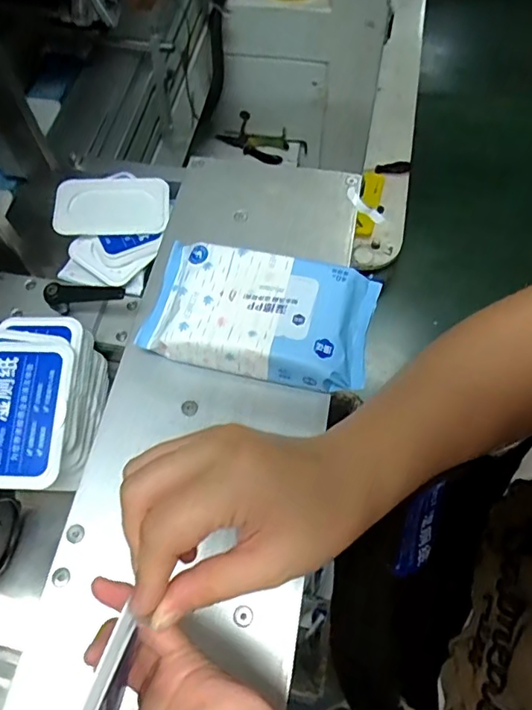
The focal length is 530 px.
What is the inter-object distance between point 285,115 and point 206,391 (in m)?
0.835

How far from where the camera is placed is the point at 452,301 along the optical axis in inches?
58.70

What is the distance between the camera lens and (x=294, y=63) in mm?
987

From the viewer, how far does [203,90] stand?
3.160ft

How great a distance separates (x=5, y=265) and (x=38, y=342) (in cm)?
13.8

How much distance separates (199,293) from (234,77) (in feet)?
2.539

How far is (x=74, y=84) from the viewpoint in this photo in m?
0.690

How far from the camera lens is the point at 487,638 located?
0.239 meters

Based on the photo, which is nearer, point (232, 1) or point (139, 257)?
point (139, 257)

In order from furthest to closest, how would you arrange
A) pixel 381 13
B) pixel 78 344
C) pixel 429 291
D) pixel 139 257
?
pixel 429 291, pixel 381 13, pixel 139 257, pixel 78 344

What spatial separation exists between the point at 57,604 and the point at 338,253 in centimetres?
38.0

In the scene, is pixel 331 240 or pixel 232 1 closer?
pixel 331 240

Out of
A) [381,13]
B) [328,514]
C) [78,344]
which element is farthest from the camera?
[381,13]

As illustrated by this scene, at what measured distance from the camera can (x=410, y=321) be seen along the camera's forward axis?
58.09 inches

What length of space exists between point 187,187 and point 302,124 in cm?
64.5

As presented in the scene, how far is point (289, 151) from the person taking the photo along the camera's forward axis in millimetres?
1128

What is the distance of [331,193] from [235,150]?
2.285ft

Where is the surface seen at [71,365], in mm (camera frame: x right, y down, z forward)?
(-153, 9, 419)

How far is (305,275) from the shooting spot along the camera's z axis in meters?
0.444

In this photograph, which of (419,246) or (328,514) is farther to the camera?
(419,246)

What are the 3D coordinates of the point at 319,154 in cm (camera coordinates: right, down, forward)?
(11.5, -43.3, 115.2)

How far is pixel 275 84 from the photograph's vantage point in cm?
103.5

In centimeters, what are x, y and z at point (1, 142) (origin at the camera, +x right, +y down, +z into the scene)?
(-27.3, -22.0, 55.0)
